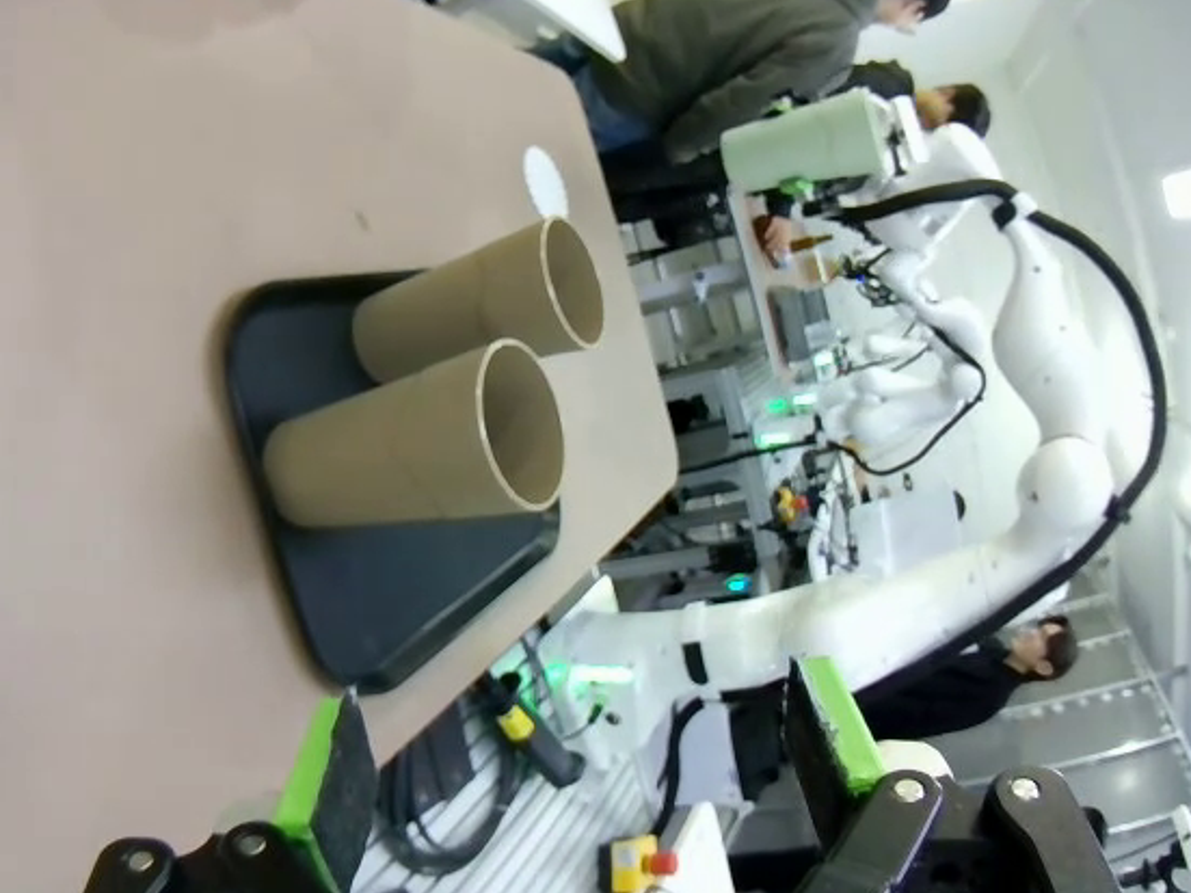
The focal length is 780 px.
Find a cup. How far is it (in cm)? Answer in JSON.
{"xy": [457, 440], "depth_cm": 33.2}
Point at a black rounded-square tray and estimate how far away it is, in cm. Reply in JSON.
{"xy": [379, 597], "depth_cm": 46.3}
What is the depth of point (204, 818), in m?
0.319
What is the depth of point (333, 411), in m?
0.386
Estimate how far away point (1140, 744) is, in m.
2.534
